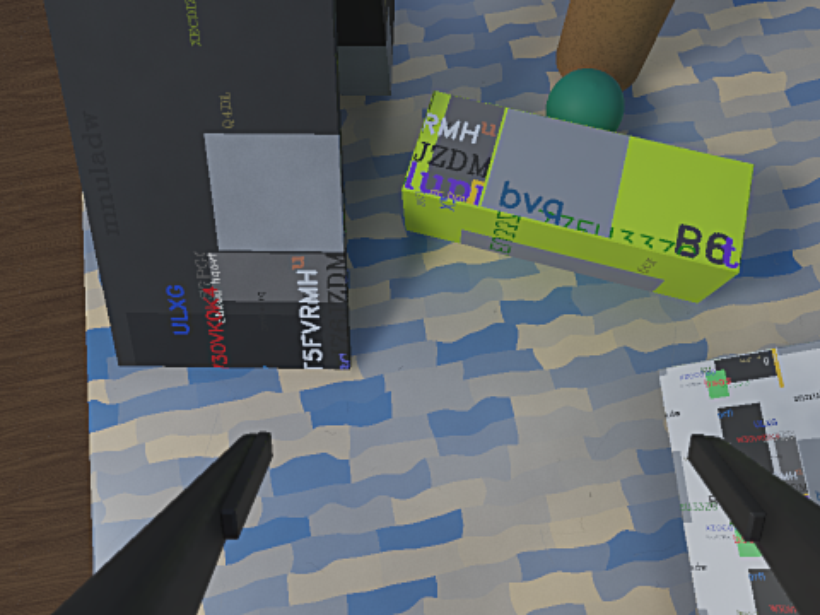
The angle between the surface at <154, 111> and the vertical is 50 degrees.
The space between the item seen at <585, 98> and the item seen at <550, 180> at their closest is 7 millimeters.
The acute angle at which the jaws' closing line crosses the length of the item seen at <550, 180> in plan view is 15 degrees.
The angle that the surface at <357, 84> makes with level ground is 90 degrees.
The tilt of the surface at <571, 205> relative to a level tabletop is 0 degrees.
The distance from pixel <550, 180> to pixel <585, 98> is 49 millimeters.
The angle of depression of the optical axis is 73 degrees.
